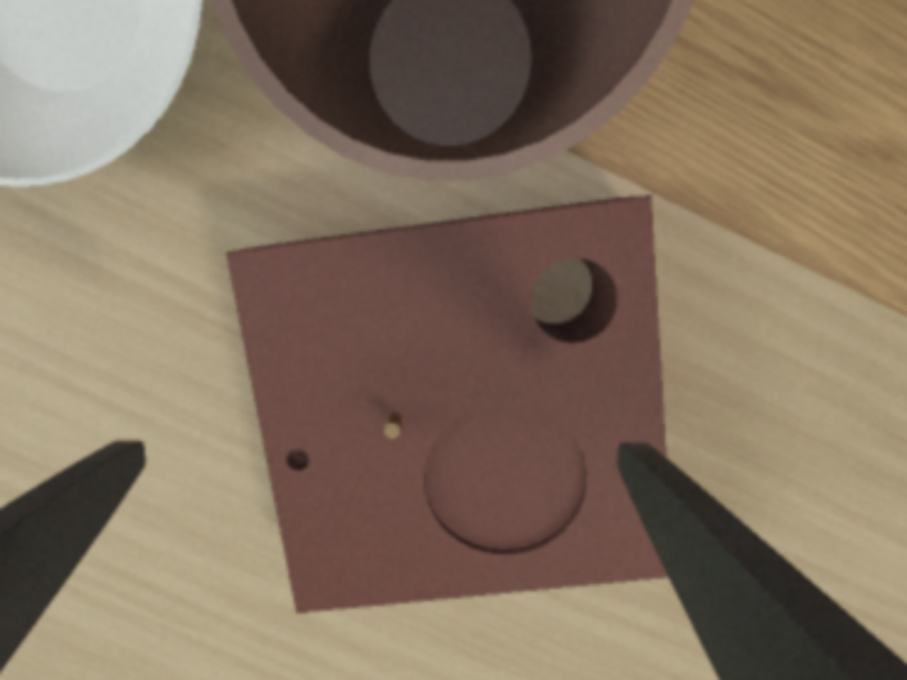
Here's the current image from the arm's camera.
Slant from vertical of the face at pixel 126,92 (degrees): 54
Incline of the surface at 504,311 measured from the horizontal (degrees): 0
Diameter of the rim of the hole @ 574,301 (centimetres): 2
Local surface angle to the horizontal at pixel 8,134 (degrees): 41
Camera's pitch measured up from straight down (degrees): 11
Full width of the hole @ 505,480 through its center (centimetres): 5
